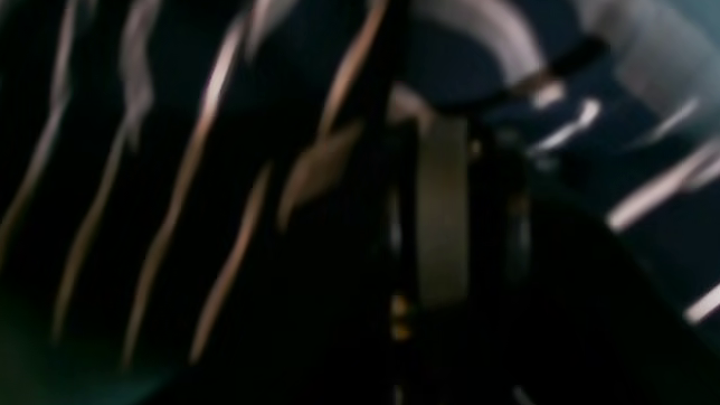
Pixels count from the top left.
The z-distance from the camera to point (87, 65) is 23 centimeters.
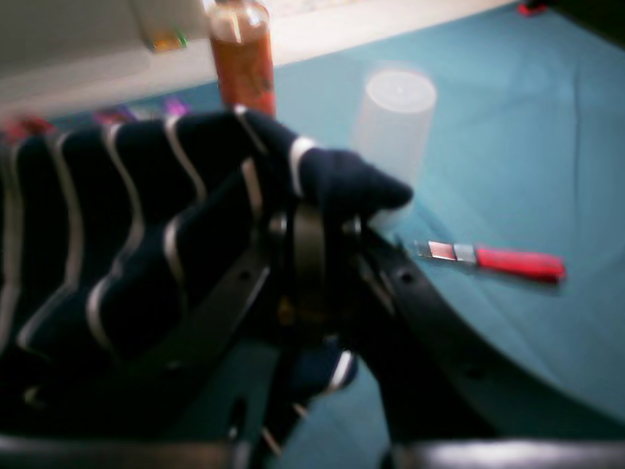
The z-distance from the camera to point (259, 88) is 39 centimeters.
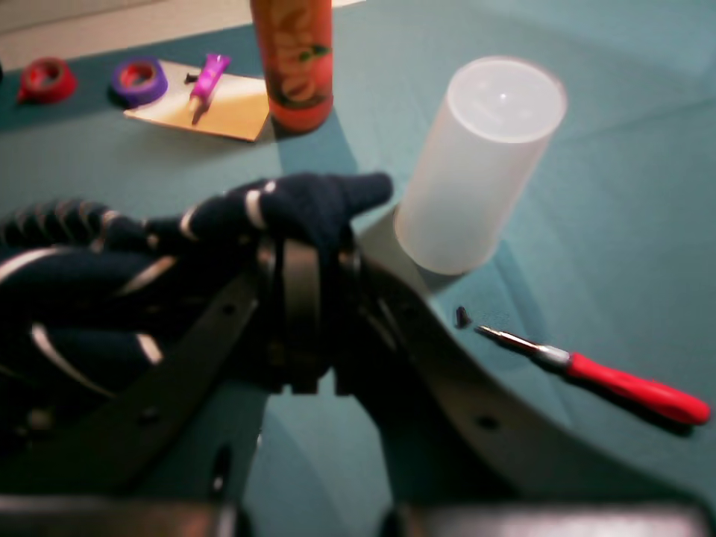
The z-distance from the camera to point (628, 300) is 33 centimeters.
